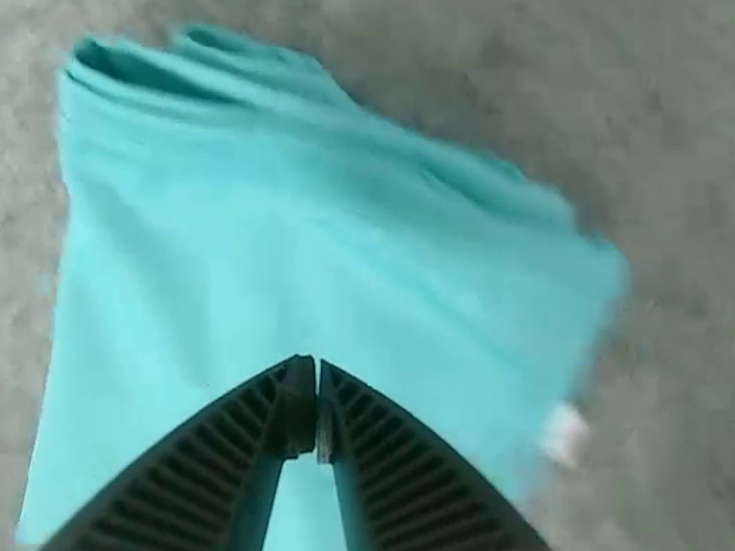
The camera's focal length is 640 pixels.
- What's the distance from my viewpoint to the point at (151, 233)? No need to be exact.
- About 19 cm.
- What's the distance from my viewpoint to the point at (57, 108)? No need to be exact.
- About 19 cm.
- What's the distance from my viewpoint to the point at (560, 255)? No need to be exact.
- About 18 cm.
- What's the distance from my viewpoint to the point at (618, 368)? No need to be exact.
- About 18 cm.
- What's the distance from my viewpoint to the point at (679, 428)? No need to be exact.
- About 18 cm.
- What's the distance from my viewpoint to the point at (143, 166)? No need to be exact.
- About 19 cm.
